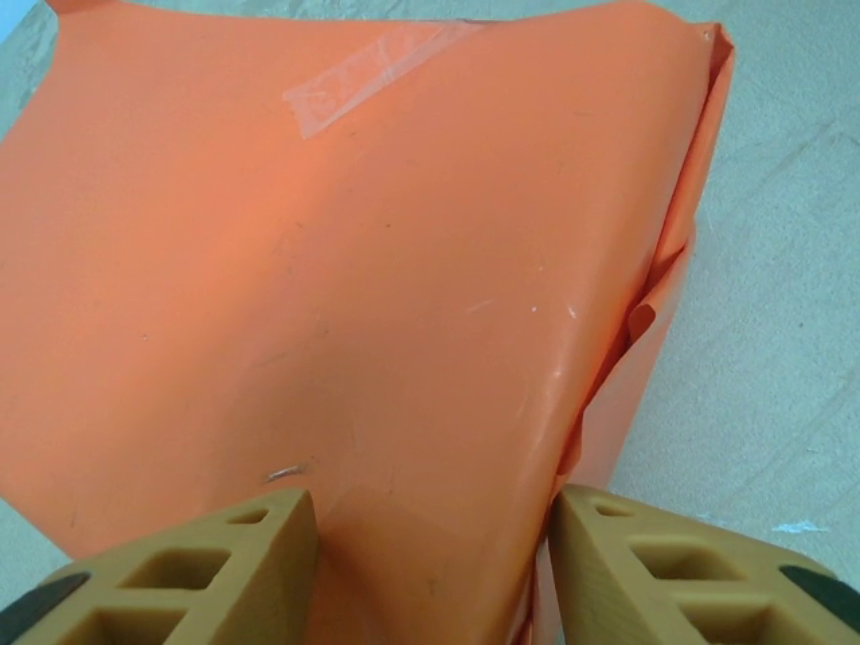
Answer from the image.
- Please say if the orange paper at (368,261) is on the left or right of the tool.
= left
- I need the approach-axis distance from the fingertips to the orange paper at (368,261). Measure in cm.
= 3.1
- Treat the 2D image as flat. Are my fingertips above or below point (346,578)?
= above
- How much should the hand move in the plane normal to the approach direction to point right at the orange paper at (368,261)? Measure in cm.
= 1.2 left / 3.6 up
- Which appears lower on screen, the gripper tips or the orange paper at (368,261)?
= the gripper tips
